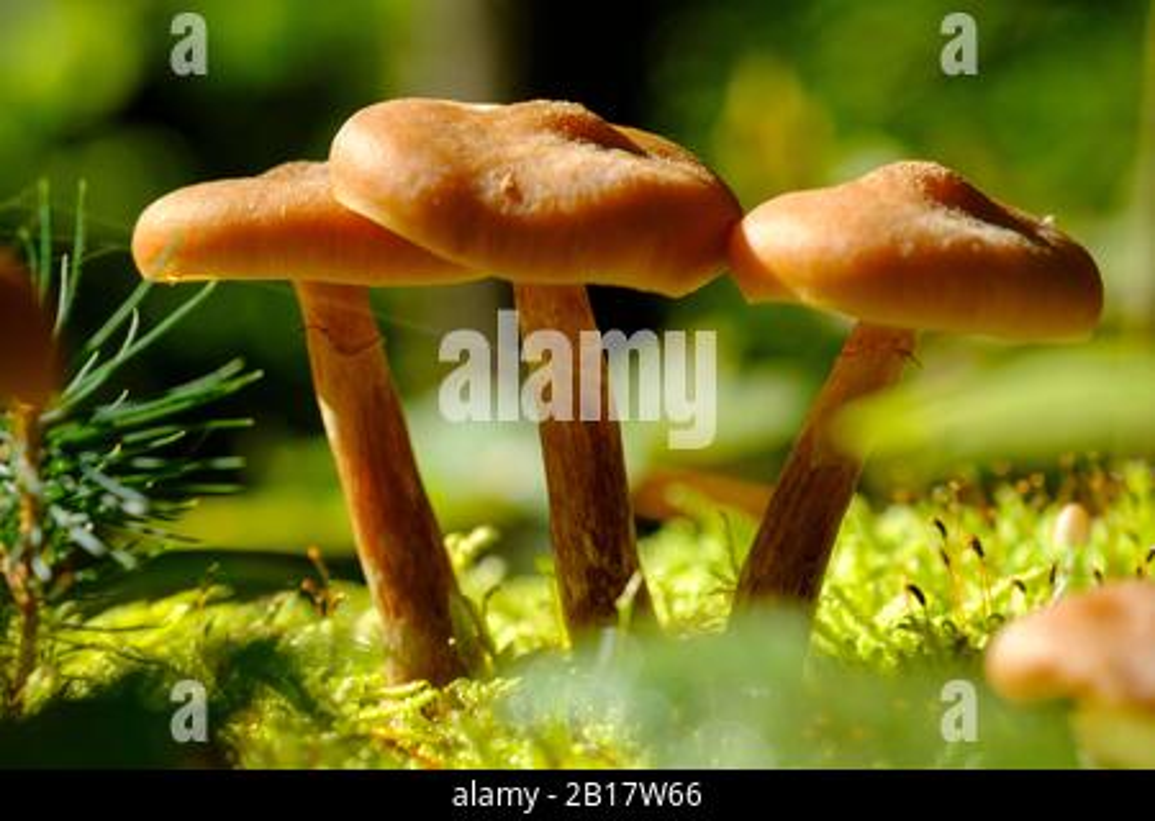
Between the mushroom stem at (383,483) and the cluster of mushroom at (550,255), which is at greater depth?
the mushroom stem
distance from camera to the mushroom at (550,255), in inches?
roughly 9.9 inches
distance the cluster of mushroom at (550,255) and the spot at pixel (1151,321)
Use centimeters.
roughly 20.7 centimeters
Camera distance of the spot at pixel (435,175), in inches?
roughly 10.0 inches
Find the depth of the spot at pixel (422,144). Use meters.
roughly 0.257 meters
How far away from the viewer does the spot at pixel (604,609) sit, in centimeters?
roughly 28.9 centimeters
